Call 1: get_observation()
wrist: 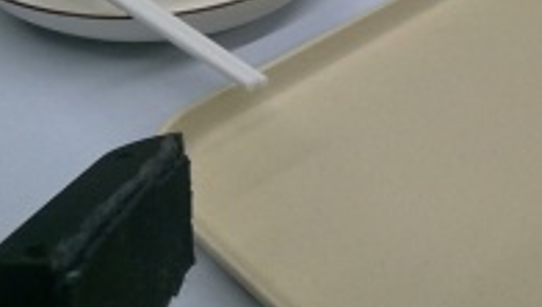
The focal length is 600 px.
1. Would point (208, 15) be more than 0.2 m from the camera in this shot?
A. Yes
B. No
A
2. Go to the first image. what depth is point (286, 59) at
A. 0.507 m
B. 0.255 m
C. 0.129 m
B
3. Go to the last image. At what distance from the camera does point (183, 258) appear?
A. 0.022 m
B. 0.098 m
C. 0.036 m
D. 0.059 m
B
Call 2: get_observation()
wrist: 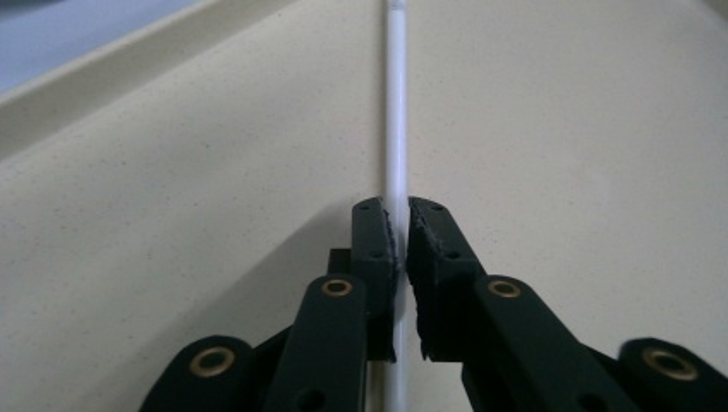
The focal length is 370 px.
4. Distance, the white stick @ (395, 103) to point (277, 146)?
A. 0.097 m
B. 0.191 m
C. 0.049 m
C
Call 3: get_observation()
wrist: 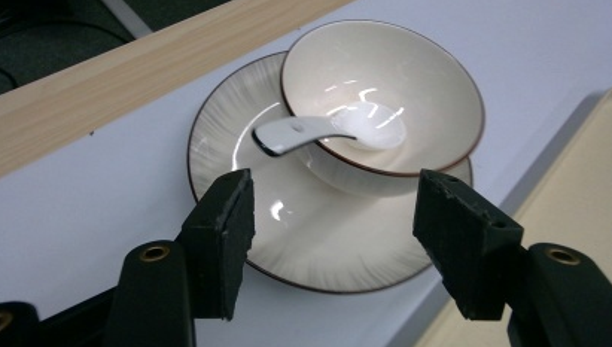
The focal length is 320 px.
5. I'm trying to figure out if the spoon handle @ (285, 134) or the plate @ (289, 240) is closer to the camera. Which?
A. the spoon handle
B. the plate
A
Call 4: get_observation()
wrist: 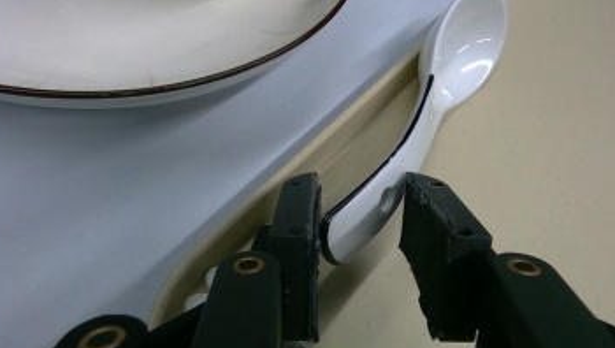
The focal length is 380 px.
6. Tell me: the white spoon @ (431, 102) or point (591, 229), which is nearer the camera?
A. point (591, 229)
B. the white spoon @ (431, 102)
B
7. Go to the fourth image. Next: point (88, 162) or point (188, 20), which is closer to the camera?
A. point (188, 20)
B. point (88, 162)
B
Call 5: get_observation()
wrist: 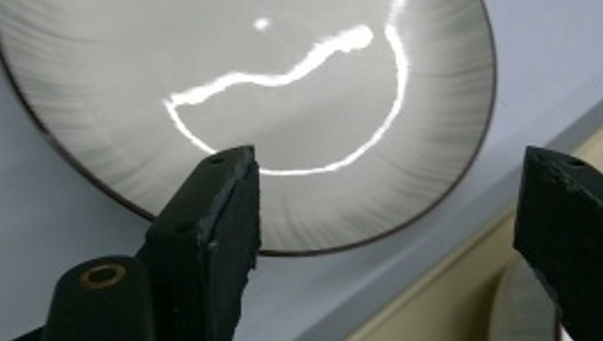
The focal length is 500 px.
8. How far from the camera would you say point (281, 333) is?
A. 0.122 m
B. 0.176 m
B
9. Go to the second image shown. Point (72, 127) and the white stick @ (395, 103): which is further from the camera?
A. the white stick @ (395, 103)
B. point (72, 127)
A
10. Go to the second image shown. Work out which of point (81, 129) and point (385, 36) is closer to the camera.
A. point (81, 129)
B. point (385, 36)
A
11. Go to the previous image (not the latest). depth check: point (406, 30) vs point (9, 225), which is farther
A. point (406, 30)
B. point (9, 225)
A
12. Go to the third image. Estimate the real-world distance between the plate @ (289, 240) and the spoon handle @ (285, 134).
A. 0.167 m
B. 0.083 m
B
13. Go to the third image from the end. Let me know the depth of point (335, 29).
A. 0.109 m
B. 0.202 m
B
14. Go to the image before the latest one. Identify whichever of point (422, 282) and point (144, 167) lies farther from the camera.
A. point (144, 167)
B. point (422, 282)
A
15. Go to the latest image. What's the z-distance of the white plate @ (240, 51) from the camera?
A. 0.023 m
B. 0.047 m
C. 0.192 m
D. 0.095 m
C
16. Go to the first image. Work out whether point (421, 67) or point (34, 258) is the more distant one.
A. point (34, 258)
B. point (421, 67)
B
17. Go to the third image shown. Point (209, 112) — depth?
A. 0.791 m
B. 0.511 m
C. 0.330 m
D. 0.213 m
D
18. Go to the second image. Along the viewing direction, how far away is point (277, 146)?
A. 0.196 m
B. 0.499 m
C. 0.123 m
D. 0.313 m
C
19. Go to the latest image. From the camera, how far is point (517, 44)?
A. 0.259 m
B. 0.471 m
A
